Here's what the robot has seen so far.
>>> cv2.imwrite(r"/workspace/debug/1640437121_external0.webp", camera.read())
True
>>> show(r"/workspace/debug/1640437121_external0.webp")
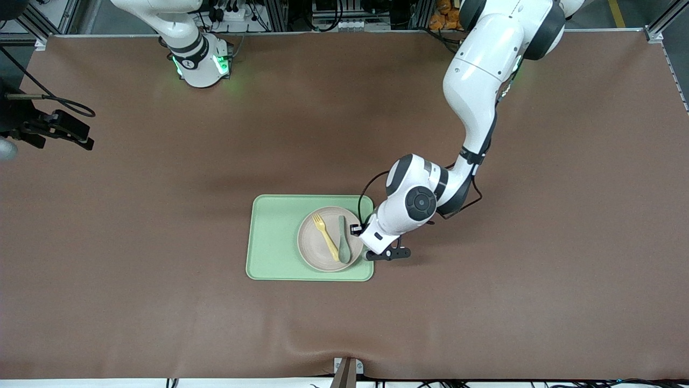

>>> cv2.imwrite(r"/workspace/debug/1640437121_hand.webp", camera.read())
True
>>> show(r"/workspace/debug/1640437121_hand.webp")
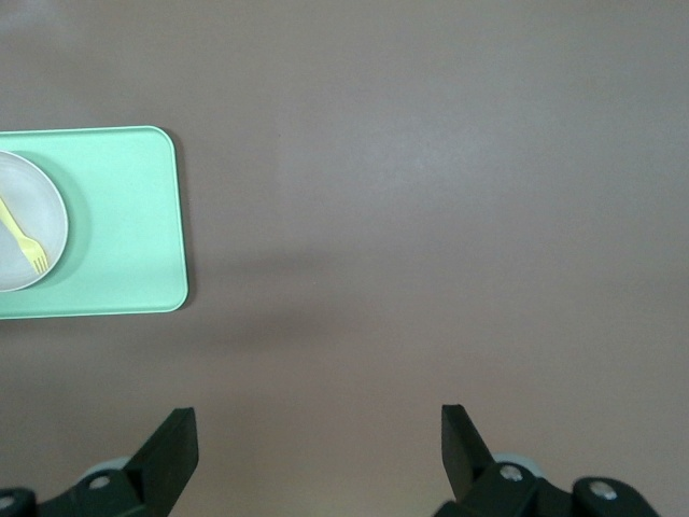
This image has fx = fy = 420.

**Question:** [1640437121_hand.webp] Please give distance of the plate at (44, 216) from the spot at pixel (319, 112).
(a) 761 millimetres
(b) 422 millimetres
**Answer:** (b) 422 millimetres

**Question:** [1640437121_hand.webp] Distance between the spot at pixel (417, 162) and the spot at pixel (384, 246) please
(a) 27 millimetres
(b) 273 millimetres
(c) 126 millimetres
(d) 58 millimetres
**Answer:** (c) 126 millimetres

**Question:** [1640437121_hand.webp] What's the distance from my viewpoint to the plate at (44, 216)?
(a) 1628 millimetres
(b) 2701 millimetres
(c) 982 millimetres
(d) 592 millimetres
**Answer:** (d) 592 millimetres

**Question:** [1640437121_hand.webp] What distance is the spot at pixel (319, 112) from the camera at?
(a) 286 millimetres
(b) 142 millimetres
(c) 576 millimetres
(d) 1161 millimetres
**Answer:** (c) 576 millimetres

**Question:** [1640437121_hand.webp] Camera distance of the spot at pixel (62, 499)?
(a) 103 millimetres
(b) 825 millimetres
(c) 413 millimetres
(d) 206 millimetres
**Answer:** (a) 103 millimetres

